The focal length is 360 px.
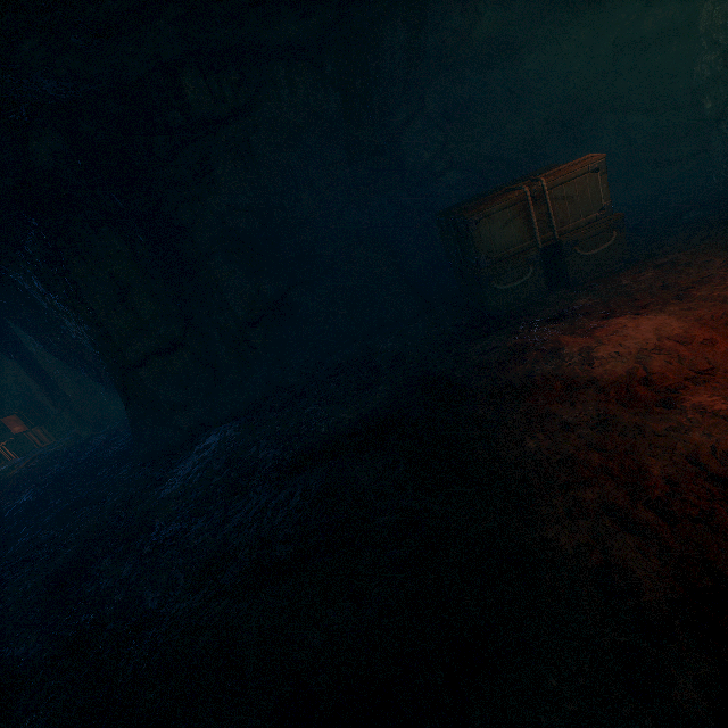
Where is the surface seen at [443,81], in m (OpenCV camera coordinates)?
(1.72, -6.16, 7.94)

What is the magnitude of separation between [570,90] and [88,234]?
30.4 feet

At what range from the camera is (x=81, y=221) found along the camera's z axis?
5.36m

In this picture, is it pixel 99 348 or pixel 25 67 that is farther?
pixel 99 348

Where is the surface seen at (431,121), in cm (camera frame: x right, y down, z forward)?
(152, -545, 816)

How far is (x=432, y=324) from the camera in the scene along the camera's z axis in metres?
6.89

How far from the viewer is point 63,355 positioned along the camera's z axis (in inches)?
340

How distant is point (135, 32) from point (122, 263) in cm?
295

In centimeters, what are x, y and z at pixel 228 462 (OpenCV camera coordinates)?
(-198, 143, 530)

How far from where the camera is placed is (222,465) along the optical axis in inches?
208

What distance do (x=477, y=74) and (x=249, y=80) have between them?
5.06 meters

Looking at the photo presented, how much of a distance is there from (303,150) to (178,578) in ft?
26.0

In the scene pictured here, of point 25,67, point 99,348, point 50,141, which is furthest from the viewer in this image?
point 99,348

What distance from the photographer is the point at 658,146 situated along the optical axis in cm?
754

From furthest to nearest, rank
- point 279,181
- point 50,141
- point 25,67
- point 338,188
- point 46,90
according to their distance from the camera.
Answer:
point 338,188, point 279,181, point 50,141, point 46,90, point 25,67

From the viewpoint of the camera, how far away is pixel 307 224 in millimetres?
8617

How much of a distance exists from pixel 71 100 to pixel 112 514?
5752mm

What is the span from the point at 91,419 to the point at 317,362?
7912 mm

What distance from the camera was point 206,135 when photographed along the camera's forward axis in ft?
20.0

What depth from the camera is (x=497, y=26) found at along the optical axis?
699cm

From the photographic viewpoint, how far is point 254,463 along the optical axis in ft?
16.3

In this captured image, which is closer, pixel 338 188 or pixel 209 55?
pixel 209 55

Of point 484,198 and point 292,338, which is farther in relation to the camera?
point 292,338
